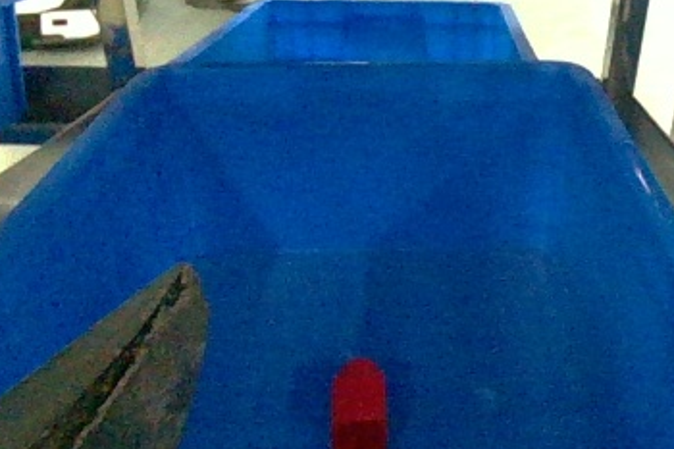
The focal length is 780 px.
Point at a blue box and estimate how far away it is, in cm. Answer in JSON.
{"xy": [276, 29], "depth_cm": 102.9}
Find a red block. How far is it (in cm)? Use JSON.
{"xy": [359, 394], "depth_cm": 45.4}
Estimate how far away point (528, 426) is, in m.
0.47
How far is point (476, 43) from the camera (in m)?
1.02
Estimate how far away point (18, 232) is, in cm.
36.8
